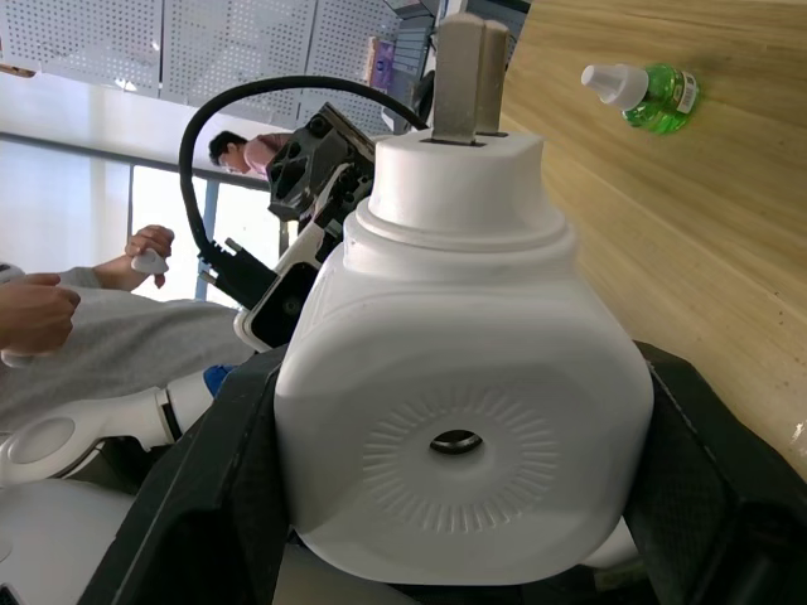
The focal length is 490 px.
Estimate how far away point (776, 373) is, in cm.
26.6
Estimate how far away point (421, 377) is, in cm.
6.7
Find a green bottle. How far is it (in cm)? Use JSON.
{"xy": [657, 95], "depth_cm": 33.1}
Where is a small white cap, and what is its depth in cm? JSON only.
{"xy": [621, 85], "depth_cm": 32.6}
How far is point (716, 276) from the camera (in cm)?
30.6
